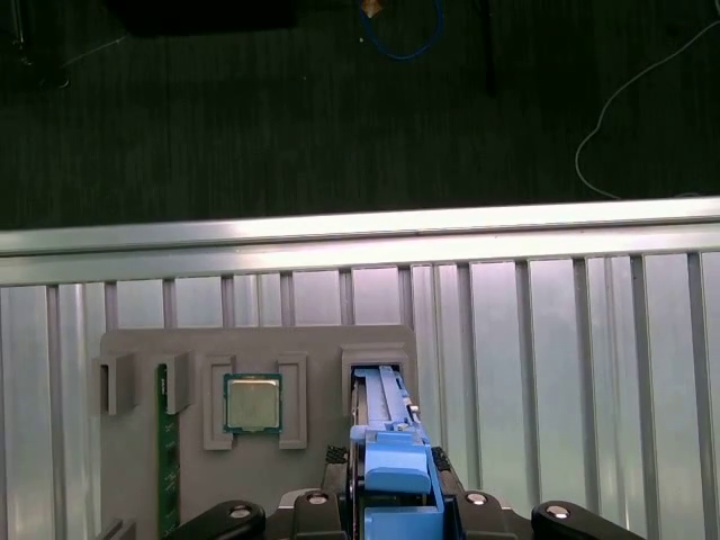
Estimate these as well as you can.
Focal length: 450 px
teleop here, will the processor chip fit between the pads at 70 millimetres open? Write 1 for yes and 0 for no. 1
Where along the depth axis is the processor chip, counting from the camera? Reply in plain English. About 277 millimetres.
